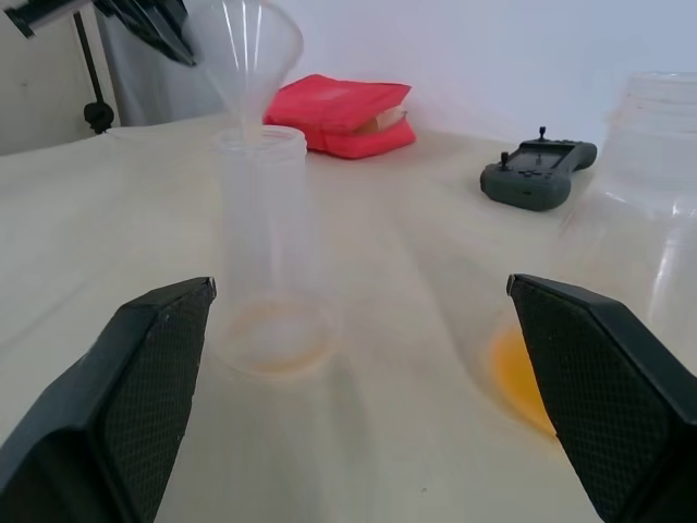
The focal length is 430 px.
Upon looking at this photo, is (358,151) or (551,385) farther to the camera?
(358,151)

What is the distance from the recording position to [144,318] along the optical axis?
0.231 feet

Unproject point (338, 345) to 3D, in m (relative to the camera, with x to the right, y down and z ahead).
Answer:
(-0.003, 0.055, 0.280)

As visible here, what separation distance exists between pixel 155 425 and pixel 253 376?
19.4 centimetres

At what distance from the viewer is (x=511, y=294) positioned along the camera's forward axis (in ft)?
0.339

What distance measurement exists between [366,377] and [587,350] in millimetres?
194

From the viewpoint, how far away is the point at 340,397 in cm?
24.2

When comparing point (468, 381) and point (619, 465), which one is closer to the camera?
point (619, 465)

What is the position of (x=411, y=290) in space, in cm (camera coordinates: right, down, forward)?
(5.4, 2.2, 33.6)

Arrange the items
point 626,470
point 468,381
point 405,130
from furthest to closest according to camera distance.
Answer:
point 405,130, point 468,381, point 626,470

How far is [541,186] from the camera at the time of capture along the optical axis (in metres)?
0.476

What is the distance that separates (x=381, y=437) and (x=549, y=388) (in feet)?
0.494

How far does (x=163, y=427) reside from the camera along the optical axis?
0.228 feet

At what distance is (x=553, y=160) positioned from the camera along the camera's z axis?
575 millimetres

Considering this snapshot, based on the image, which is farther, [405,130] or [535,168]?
[405,130]

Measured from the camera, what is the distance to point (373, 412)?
0.232 meters

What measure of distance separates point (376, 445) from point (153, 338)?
0.172 metres

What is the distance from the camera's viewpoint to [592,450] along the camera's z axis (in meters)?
0.069

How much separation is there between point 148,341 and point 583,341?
0.071 metres

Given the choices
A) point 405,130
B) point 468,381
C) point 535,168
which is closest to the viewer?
point 468,381

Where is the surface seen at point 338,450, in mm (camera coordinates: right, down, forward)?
(-2, 93, 210)

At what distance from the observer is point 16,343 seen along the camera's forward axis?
0.282 metres
